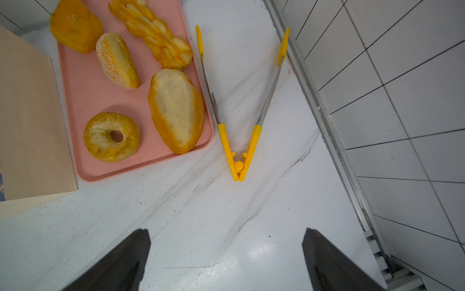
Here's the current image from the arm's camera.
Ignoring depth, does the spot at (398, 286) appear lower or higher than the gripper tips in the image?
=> lower
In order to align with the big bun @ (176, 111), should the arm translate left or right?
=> left
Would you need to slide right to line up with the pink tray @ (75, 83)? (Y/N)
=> N
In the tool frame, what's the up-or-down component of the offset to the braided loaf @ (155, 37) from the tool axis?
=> up by 0.123 m
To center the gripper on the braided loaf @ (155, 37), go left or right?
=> left
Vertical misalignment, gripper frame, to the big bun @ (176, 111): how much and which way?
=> up by 0.015 m
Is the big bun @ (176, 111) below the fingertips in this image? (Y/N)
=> N
